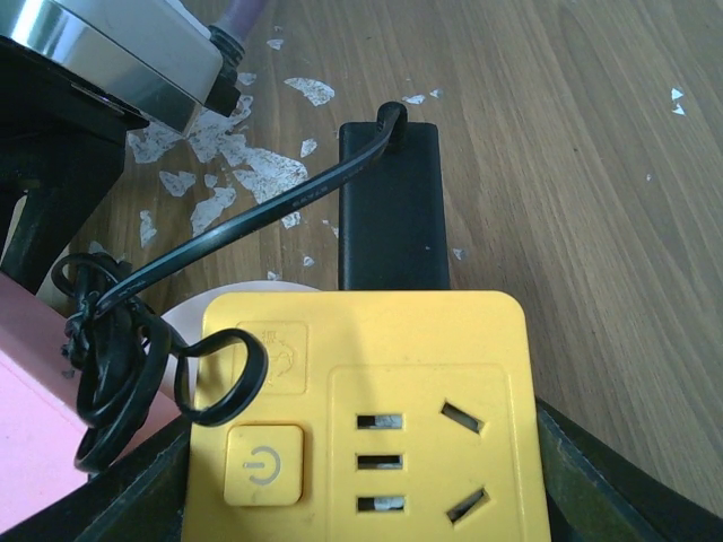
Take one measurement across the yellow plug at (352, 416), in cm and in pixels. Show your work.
True size ≈ 5.0 cm
Edges: (239, 417), (535, 416)
Size in pixels = √((535 - 239)² + (417 - 416)²) = 296 px
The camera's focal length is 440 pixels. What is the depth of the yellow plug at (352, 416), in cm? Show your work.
Distance from the camera = focal length · true size / size in pixels = 440 · 5.0 / 296 = 7.4 cm
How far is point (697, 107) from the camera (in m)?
0.205
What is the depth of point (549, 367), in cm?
16.3
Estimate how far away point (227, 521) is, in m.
0.069
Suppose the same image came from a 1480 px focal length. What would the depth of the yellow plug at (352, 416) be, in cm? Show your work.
Distance from the camera = focal length · true size / size in pixels = 1480 · 5.0 / 296 = 25.0 cm
